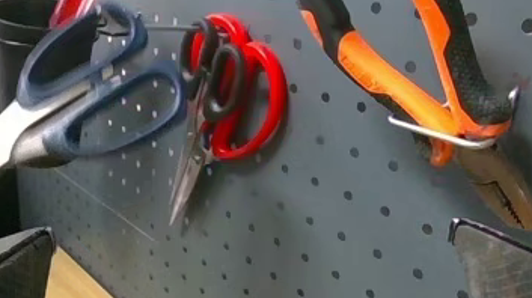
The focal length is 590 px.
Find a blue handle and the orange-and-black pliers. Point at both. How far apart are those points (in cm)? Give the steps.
Blue handle: at (39, 83), depth ≈ 29.3 cm
Orange-and-black pliers: at (475, 116), depth ≈ 21.3 cm
Difference across the image ≈ 18.1 cm
Depth difference = 29.3 − 21.3 = 8.0 cm
Distance = √(difference across the image² + depth difference²) = √(18.1² + 8.0²) = 19.8 cm
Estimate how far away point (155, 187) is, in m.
0.479
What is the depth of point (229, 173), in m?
0.386
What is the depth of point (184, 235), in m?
0.456
